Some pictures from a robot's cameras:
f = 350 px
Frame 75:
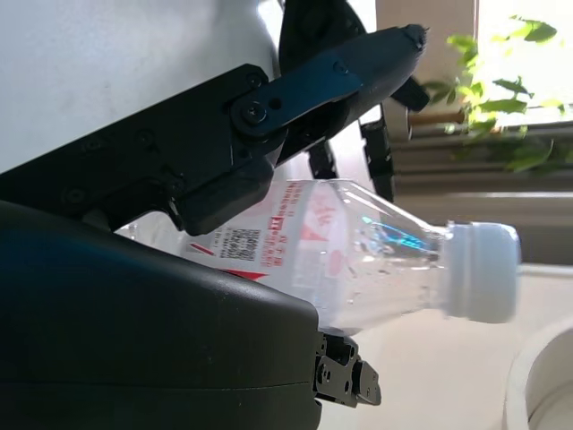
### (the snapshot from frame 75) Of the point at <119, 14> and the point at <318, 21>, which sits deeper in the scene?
The point at <318, 21>

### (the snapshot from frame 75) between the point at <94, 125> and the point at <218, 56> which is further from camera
The point at <218, 56>

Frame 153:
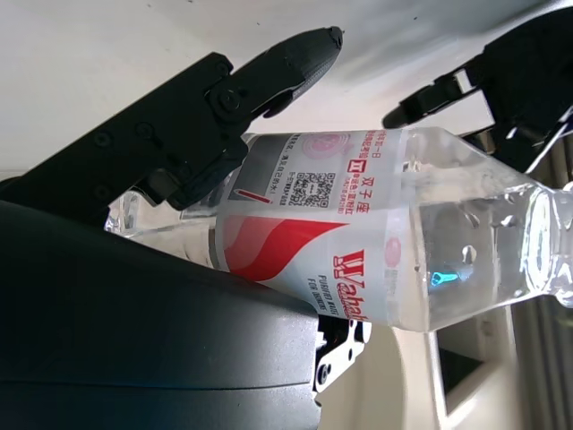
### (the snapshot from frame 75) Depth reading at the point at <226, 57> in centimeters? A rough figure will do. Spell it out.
Twenty-three centimetres

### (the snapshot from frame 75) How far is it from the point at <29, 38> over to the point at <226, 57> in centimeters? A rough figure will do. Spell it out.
Twelve centimetres

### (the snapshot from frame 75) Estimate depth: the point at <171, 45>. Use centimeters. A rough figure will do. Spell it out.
Nineteen centimetres

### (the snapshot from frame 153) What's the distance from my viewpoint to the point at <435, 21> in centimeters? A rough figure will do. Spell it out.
Twenty-three centimetres

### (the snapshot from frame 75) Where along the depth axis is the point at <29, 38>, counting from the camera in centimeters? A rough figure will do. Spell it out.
Thirteen centimetres

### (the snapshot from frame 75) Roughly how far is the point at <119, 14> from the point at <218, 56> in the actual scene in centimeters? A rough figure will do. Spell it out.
Seven centimetres

